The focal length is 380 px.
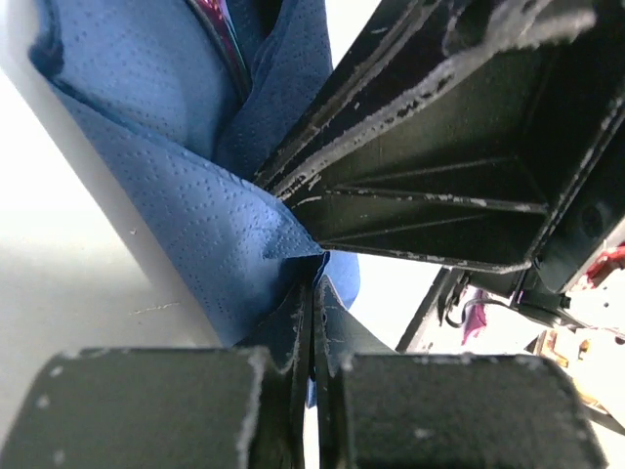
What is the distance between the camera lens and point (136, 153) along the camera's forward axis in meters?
0.075

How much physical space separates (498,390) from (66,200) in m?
0.082

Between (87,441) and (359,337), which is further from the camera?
(359,337)

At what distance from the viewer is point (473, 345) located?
103.2 centimetres

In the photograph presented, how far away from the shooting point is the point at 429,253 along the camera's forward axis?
4.27 inches

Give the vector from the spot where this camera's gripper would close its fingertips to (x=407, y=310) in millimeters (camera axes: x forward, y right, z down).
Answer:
(202, 86, 49)

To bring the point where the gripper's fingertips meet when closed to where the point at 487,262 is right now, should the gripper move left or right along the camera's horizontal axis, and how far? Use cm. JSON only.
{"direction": "right", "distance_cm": 4.9}

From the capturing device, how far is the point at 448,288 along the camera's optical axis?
46.8 cm

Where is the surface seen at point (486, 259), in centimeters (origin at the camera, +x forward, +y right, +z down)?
(10.5, 4.7, 0.6)

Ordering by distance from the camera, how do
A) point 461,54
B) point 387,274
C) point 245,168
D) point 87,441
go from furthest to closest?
point 387,274 > point 245,168 > point 461,54 > point 87,441

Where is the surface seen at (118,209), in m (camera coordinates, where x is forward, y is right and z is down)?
(0.086, -0.045, -0.006)

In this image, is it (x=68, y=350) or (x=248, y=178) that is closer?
(x=68, y=350)

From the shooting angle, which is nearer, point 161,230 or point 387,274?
point 161,230

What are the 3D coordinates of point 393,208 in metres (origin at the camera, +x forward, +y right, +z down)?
(0.105, 0.021, -0.008)

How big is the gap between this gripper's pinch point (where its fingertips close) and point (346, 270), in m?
0.022

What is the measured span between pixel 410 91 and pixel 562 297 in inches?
17.85

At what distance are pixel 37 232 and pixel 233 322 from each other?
2.27 inches

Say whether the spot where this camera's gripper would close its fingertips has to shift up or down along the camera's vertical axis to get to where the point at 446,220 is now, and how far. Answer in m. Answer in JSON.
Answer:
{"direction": "up", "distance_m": 0.023}

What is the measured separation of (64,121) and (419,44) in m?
0.068

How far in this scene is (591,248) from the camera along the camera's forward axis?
8.1 cm

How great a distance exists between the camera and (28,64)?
6.5cm

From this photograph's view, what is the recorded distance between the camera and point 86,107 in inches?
2.65

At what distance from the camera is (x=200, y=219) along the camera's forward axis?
0.293ft

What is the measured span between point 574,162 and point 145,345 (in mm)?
112

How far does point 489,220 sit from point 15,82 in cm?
11.1

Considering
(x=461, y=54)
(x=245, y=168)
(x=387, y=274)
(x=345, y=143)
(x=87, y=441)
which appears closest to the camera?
(x=87, y=441)

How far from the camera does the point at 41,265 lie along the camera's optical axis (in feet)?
0.251
